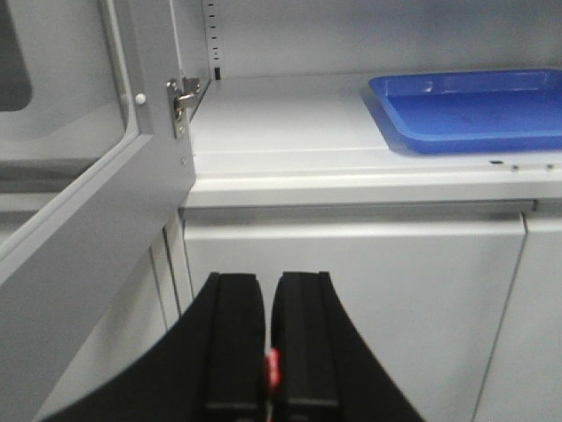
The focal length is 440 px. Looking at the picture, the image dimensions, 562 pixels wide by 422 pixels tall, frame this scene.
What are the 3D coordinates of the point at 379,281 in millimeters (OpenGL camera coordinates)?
(123, -88, -562)

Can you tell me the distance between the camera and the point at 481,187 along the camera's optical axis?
494mm

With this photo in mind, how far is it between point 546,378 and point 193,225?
55.2 centimetres

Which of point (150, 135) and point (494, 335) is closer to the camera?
point (150, 135)

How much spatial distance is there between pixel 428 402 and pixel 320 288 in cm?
67.5

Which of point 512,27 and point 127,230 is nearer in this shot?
point 127,230

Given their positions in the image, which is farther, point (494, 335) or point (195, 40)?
point (195, 40)

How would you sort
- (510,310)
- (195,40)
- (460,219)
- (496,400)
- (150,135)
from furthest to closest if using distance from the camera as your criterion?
1. (195,40)
2. (496,400)
3. (510,310)
4. (460,219)
5. (150,135)

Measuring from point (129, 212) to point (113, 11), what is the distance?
0.523ft

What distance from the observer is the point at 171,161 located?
17.21 inches

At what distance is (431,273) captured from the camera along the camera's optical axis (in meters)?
0.556

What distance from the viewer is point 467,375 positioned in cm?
65.7

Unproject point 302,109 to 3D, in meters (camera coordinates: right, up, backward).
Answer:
(0.034, 0.161, -0.695)

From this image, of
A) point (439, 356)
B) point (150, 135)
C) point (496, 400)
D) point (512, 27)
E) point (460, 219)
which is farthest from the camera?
point (512, 27)

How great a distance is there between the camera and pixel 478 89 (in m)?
0.720

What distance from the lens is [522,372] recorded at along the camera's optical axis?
654mm

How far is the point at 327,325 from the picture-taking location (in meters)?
0.094

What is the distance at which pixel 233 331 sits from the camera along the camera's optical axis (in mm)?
92

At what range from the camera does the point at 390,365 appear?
0.638 m

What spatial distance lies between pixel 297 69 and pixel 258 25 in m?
0.111

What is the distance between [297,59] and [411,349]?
0.553 meters

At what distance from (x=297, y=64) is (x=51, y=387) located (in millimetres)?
728

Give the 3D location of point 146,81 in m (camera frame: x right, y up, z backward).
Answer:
(-0.116, 0.112, -0.374)
